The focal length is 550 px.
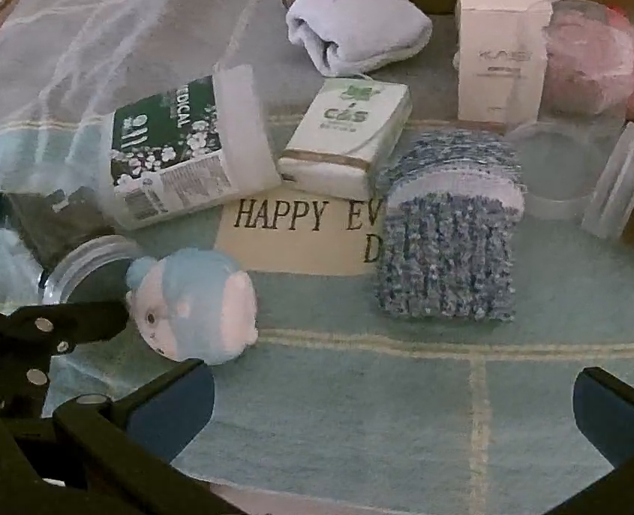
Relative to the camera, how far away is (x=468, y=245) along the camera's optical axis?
20.7cm

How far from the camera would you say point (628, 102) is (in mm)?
235

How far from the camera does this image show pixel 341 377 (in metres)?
0.22

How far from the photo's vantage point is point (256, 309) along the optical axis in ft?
0.74

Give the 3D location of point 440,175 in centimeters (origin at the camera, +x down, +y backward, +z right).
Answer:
(-3.2, -21.4, 4.8)

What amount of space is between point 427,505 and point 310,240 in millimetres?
129

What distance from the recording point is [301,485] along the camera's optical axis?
200 millimetres

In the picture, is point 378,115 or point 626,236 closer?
point 626,236

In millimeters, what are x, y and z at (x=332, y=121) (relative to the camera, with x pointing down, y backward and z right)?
(-67, -269, 7)

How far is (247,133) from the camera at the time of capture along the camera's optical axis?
0.801 feet

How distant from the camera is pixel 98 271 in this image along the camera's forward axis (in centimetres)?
21.2

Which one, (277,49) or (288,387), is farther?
(277,49)

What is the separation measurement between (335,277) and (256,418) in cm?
7.1

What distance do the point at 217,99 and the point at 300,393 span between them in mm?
142

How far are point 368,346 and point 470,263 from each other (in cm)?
5.4

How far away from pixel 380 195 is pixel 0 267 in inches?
8.45

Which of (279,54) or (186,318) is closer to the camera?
(186,318)

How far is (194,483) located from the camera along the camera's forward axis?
0.07m

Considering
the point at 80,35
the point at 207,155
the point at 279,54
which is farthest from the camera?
the point at 80,35

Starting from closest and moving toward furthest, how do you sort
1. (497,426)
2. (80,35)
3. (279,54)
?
(497,426), (279,54), (80,35)

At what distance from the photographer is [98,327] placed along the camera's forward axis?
208 mm

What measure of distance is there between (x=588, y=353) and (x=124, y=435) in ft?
0.62

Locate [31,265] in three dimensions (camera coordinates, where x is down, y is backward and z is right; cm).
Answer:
(0.4, -22.4, -12.7)
